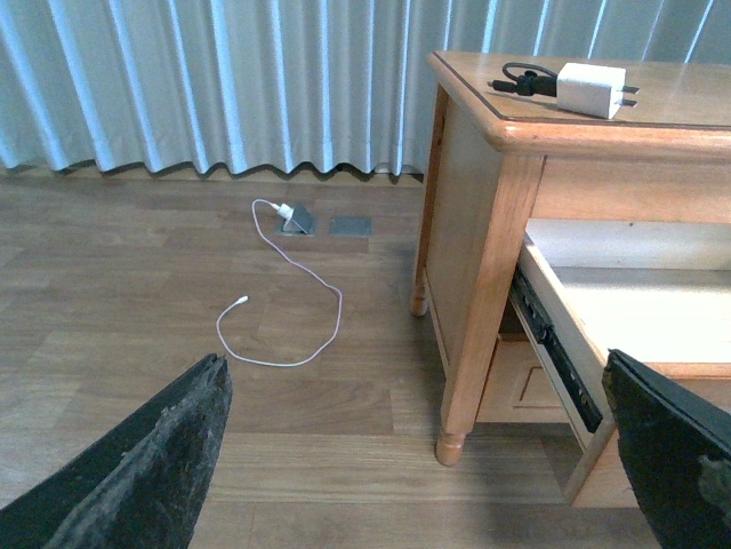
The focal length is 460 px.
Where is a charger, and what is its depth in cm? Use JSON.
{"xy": [592, 90], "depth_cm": 36.8}
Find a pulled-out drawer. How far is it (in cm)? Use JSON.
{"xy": [637, 288], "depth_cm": 53.6}
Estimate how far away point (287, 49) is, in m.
1.384
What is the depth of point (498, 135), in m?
0.373
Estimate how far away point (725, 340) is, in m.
0.468
